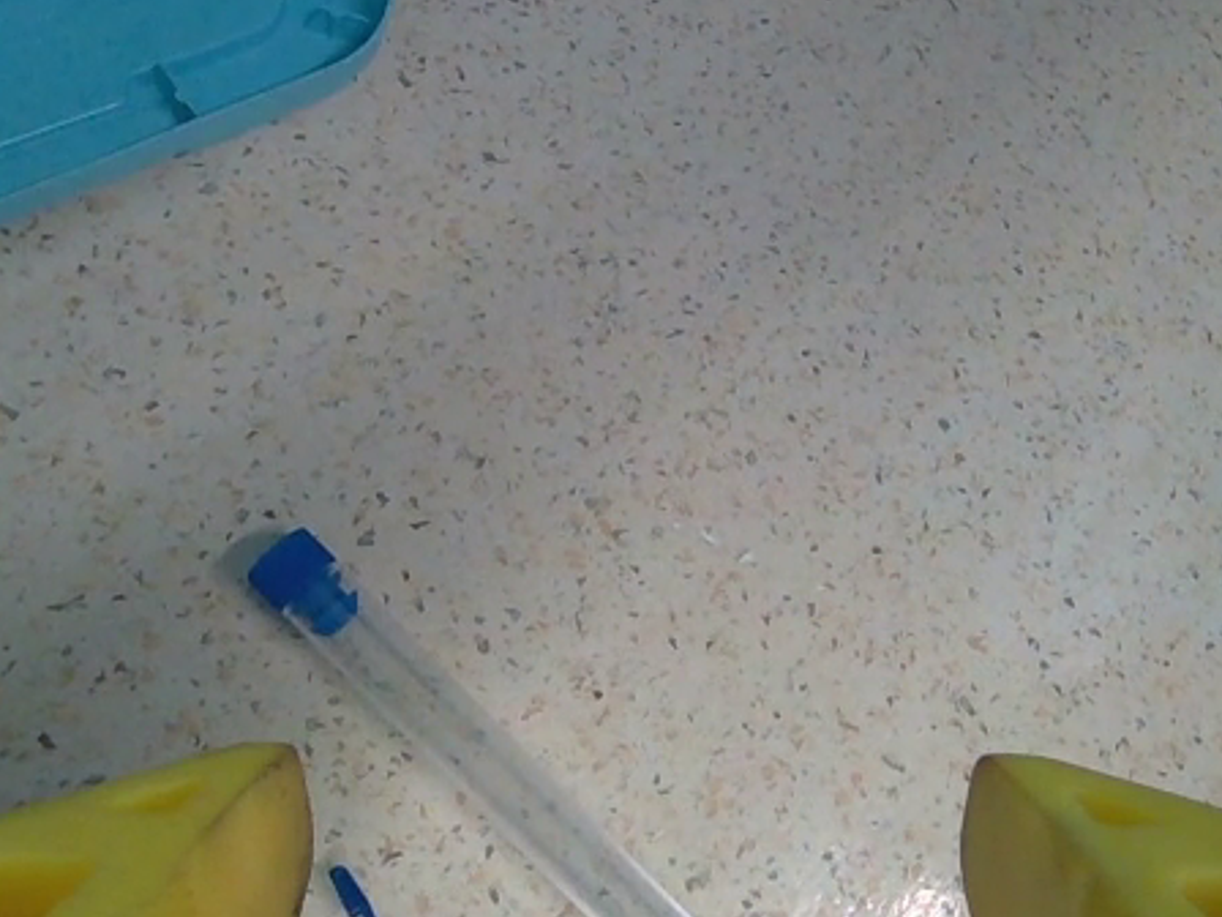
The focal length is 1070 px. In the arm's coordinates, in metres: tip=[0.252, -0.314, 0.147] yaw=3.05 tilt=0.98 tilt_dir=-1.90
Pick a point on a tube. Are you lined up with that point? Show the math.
Tube: at (511, 779)
Where the gripper would land if lowered vertically: (408, 885)
Offset right in the image: about 0.018 m
Offset up in the image: about 0.020 m
Image right, in the arm's axes = (cos(yaw), sin(yaw)) = (cos(3.05), sin(3.05)) = (-0.996, 0.091)
Image up, in the arm's axes = (-sin(yaw), cos(yaw)) = (-0.091, -0.996)
Move = offset right * image right + offset up * image up = 0.018 * (-0.996, 0.091) + 0.020 * (-0.091, -0.996) = (-0.020, -0.018) m
Target = tip + move = (0.252, -0.314) + (-0.020, -0.018) = (0.232, -0.332) m
Length of the move = sqrt((-0.020)^2 + (-0.018)^2) = 0.027 m
Lined up (within 0.02 m)? 0.027 >= 0.02, so no
